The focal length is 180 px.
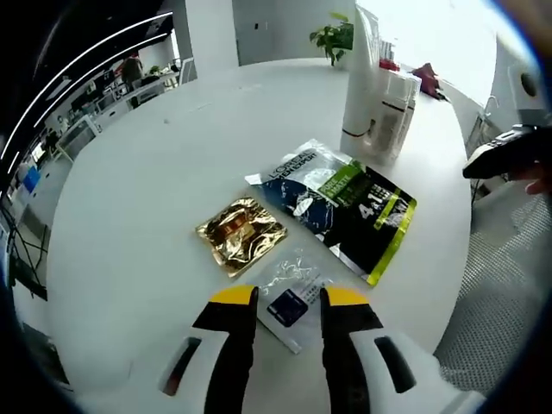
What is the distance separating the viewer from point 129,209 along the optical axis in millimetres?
183

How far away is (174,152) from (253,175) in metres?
0.162

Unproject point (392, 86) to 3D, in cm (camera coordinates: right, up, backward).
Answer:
(11.7, 12.4, -13.0)

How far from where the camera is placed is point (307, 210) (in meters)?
0.164

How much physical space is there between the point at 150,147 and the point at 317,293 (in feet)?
1.219

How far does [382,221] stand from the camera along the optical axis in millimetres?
152

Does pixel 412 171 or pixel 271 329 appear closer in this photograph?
pixel 271 329

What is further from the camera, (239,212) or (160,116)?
(160,116)

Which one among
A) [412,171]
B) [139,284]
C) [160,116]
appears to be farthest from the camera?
[160,116]

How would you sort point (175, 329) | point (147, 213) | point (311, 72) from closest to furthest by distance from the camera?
point (175, 329) < point (147, 213) < point (311, 72)

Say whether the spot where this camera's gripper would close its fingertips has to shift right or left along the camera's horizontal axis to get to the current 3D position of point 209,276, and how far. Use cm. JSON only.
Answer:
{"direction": "left", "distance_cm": 5.5}

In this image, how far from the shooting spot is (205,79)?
66.7 centimetres

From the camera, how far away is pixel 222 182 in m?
0.198

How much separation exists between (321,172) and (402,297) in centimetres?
15.1

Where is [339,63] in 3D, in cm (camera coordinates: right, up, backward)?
(29.8, 71.4, -66.4)

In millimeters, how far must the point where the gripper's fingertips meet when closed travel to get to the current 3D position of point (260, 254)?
26

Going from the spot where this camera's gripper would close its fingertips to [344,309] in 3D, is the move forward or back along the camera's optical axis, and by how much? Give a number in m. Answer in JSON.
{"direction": "back", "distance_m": 0.051}

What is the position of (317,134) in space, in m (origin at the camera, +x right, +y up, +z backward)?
(0.057, 0.109, -0.254)

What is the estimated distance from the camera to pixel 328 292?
0.092m

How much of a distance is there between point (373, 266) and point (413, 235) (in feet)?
0.201

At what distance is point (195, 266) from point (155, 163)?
0.204 metres

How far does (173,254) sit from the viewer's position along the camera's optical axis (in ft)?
0.477

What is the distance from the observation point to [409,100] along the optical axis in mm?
145

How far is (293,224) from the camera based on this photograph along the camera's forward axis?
16.0 centimetres

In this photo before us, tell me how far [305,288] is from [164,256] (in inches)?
5.14

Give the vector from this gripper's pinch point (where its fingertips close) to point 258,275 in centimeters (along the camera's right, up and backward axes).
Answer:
(-1.4, -0.2, -0.9)
